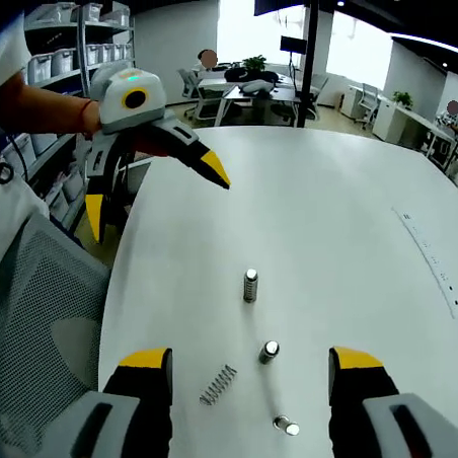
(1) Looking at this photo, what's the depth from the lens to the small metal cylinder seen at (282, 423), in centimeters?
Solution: Roughly 14.0 centimetres
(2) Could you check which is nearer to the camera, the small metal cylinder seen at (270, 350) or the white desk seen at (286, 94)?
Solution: The small metal cylinder
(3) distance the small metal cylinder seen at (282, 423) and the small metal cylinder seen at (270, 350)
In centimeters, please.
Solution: Roughly 7.2 centimetres
